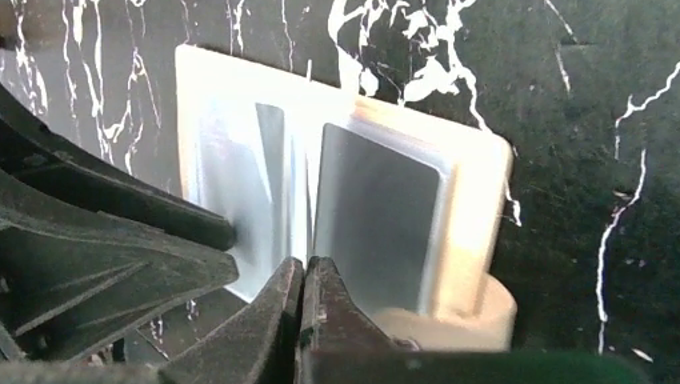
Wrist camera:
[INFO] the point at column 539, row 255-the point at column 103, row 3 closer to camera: the point at column 539, row 255
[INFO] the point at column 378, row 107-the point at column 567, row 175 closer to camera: the point at column 567, row 175
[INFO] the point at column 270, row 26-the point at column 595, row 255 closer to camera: the point at column 595, row 255
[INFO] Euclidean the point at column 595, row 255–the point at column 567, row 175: 21 millimetres
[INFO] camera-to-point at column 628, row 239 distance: 136 millimetres
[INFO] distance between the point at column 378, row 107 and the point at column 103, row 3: 196 millimetres
